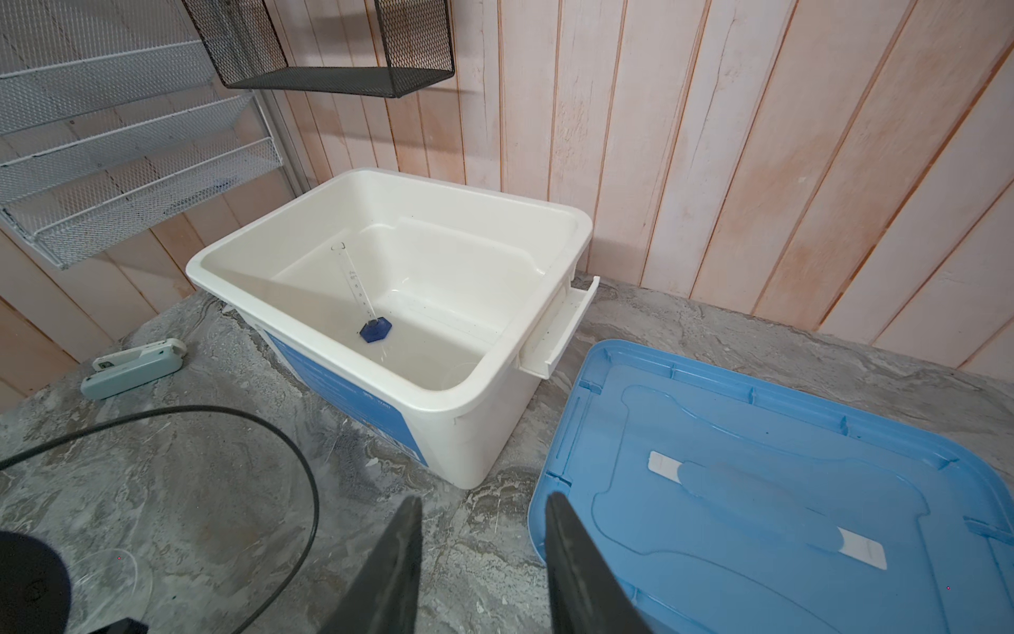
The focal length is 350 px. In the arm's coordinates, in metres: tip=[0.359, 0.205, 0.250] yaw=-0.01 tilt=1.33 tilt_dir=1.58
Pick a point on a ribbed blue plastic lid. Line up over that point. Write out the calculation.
Ribbed blue plastic lid: at (769, 466)
Spot straight below the gripper: below the image
Gap right in the image ≈ 0.240 m
Gap up in the image ≈ 0.113 m
Image right, in the arm's axes = (cos(yaw), sin(yaw)) = (cos(-0.01), sin(-0.01)) = (1.000, -0.010)
Image up, in the arm's axes = (-sin(yaw), cos(yaw)) = (0.010, 1.000)
Move = gap right · image right + gap up · image up = 0.240 · (1.000, -0.010) + 0.113 · (0.010, 1.000) = (0.241, 0.111) m
Target = tip + move = (0.359, 0.205) + (0.241, 0.111) = (0.600, 0.316) m
Distance to move = √(0.241² + 0.111²) = 0.265 m
Already lined up (within 0.02 m)? 0.265 ≥ 0.02, so no
